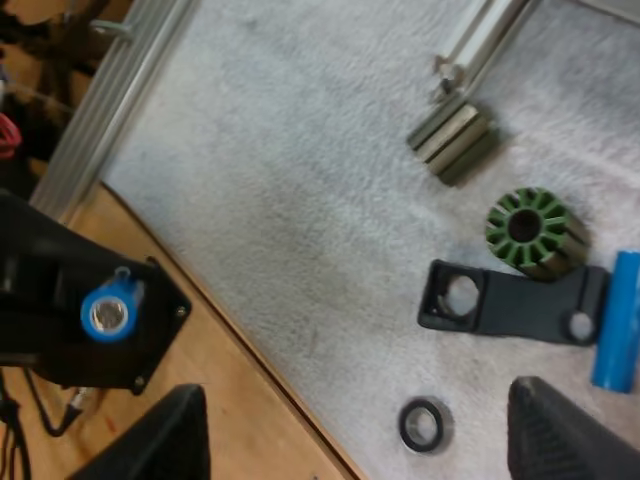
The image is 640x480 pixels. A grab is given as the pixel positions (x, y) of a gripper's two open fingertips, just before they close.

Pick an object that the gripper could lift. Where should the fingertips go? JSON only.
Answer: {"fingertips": [[401, 188], [534, 102]]}

